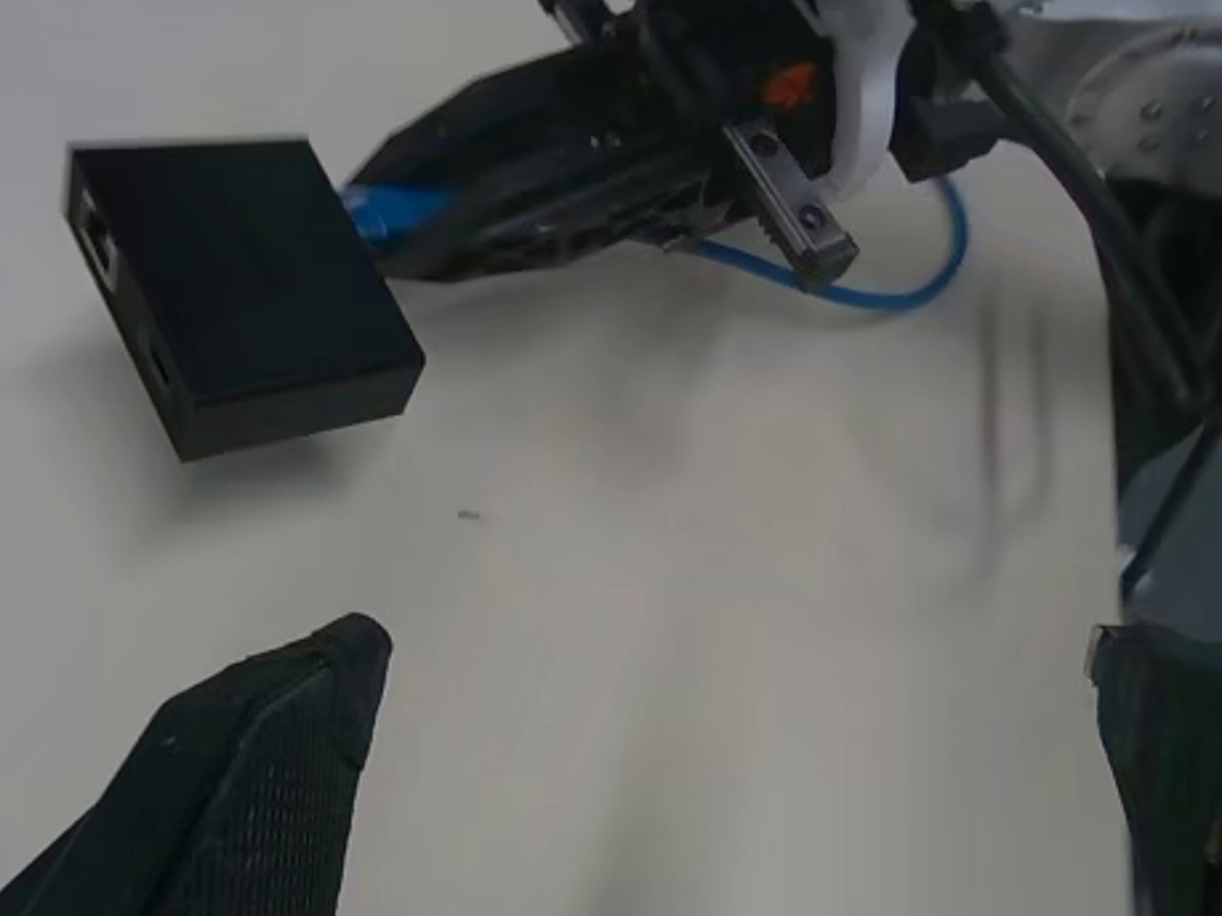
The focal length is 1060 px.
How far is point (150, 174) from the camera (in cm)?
20.1
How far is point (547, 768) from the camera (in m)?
0.202
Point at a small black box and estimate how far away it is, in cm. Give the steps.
Pixel: (262, 326)
Edges: (123, 333), (353, 227)
Span in the image = sqrt((353 - 123)**2 + (333 - 227)**2) = 253 px
Physical span ~ 4.9 cm
Depth = focal length * physical span / span in the image = 1060 * 4.9 / 253 = 20.5 cm
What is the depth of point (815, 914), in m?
0.201
